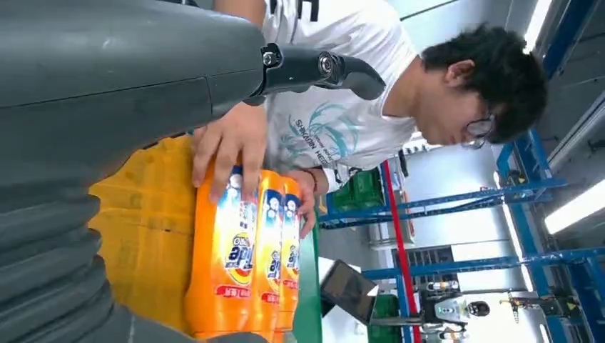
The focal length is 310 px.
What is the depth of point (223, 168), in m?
0.40
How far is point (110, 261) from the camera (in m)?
0.31
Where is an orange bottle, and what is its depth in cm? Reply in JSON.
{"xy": [219, 294], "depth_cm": 38.3}
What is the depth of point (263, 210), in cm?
48.2
